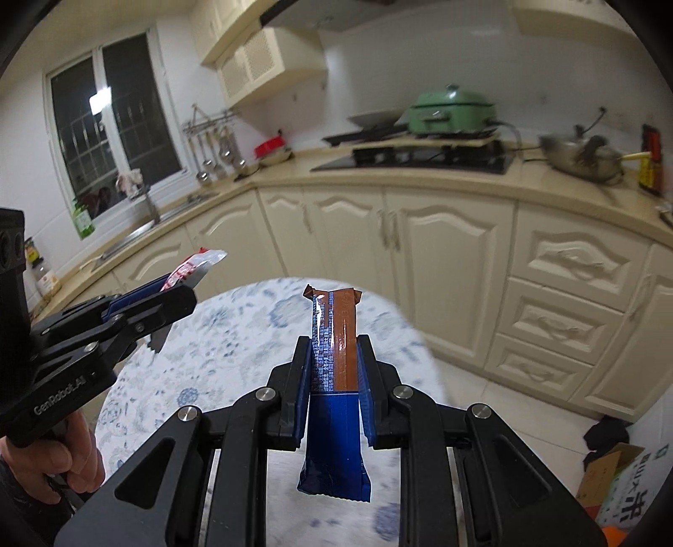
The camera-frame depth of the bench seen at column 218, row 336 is 42.2 centimeters.
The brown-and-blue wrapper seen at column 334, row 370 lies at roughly 11.1 centimeters from the camera.
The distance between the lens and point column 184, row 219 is 111.5 centimeters.
